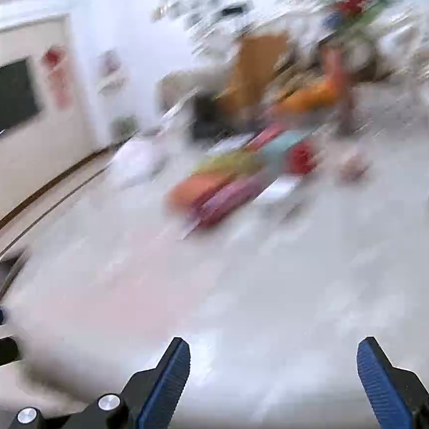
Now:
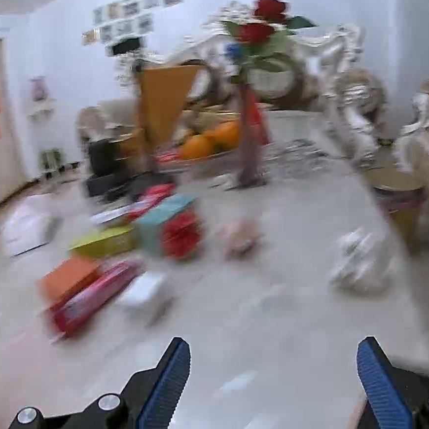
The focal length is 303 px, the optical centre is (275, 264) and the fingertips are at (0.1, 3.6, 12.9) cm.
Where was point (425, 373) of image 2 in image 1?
out of view
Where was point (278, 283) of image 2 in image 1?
[384, 200]
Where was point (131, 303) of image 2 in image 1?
[272, 198]
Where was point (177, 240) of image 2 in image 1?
[300, 161]
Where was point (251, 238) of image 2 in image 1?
[364, 165]
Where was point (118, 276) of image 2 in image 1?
[247, 185]
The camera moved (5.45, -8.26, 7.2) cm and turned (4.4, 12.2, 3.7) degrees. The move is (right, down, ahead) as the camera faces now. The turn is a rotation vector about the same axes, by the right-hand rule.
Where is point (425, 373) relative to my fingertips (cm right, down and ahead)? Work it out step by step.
Same point in image 1: out of view, so can't triangulate
Depth ≈ 19.9 cm
Right of the camera ≈ 11.4 cm
Down from the camera ≈ 8.3 cm
From the fingertips = (right, down, depth) - fingertips = (11.4, 8.3, 19.9) - (0.1, 3.6, 12.9) = (11.3, 4.7, 7.0) cm
If I closed now, would that point be between the fingertips? no
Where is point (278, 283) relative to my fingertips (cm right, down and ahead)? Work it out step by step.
Same point in image 1: (384, 200)
Lens distortion: too large to triangulate
Depth ≈ 31.9 cm
Right of the camera = (x - centre x) · depth / focal length = (278 - 275) · 31.9 / 303 = 0.3 cm
Down from the camera = (y - centre y) · depth / focal length = (283 - 264) · 31.9 / 303 = 2.0 cm
From the fingertips = (right, down, depth) - fingertips = (0.3, 2.0, 31.9) - (0.1, 3.6, 12.9) = (0.2, -1.6, 19.0) cm
If I closed now, would that point be between the fingertips? no
